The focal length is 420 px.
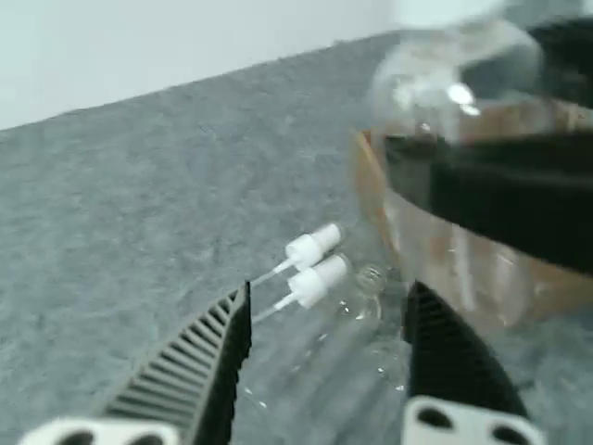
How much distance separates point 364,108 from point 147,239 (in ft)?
0.68

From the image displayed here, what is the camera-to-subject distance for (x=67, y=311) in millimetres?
279

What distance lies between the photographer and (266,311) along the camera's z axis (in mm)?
264

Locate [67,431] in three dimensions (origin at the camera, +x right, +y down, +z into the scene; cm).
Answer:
(-3.8, 3.4, 7.0)

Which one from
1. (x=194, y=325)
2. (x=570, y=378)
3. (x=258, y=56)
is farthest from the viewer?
(x=258, y=56)

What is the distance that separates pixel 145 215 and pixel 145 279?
56mm

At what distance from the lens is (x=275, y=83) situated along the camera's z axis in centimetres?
39.3

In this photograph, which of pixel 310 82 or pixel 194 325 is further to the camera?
pixel 310 82

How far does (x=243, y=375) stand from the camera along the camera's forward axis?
0.24 meters

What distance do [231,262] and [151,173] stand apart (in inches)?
4.51

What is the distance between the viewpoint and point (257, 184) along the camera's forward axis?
1.062 feet

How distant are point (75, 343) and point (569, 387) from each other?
0.947ft

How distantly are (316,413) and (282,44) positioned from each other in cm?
36.3

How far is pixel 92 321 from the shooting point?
0.27 meters

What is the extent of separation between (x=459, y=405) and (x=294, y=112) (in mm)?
321

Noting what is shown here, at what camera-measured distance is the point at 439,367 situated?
87 millimetres

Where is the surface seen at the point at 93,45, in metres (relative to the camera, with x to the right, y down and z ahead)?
(-0.190, -0.169, 0.393)

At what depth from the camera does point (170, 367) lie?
3.50 inches

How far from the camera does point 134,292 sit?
282 mm

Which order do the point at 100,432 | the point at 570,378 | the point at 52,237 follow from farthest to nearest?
the point at 52,237
the point at 570,378
the point at 100,432

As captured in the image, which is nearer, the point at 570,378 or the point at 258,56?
the point at 570,378

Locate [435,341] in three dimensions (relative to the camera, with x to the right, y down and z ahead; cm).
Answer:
(3.2, 2.6, 9.5)

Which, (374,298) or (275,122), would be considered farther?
(275,122)
